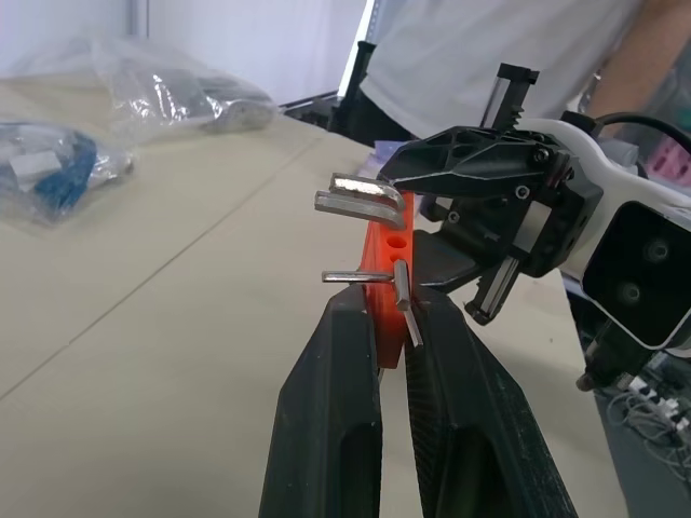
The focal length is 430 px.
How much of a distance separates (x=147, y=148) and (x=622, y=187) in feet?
1.73

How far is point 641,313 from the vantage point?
0.15 meters

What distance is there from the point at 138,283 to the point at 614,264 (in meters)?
0.32

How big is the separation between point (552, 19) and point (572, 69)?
8.6cm

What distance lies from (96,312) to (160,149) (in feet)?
0.99

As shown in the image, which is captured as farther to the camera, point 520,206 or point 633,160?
point 633,160

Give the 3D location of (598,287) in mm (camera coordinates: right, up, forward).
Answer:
(95, -9, 159)

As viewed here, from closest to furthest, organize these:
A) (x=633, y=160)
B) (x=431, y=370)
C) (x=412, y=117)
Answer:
(x=431, y=370) < (x=633, y=160) < (x=412, y=117)

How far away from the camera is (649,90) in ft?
2.18

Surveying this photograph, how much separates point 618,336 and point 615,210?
0.179 feet

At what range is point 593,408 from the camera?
0.36 meters

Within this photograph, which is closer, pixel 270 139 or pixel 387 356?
pixel 387 356

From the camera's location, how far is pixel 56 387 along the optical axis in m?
0.25

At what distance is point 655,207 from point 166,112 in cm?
57.2

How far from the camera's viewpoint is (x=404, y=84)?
81.2 centimetres

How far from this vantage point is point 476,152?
0.14 m

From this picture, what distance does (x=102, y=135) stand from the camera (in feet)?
1.69

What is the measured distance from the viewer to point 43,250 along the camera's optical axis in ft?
1.10

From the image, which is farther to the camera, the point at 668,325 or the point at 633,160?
the point at 633,160

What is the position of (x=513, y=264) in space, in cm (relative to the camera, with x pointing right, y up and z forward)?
(6.6, -0.1, 16.9)

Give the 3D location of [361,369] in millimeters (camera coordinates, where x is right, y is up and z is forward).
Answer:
(2, -16, 66)

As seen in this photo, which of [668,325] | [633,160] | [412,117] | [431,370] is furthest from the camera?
[412,117]

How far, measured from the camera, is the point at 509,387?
0.07 m
